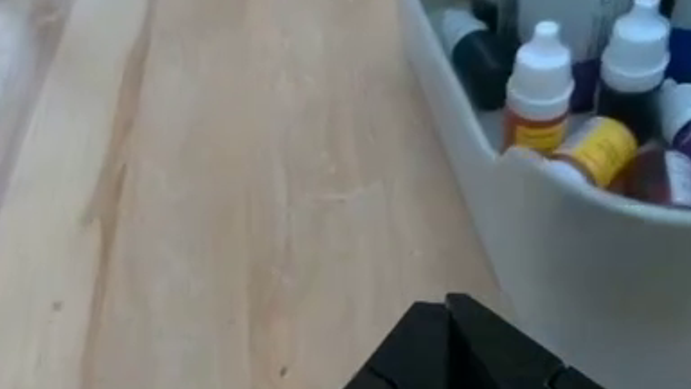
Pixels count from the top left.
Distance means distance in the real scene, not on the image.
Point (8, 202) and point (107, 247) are 0.05 m apart.
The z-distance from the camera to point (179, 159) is 0.22 m.
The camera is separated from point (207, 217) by 0.20 m.
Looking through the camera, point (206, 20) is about 0.29 m away.
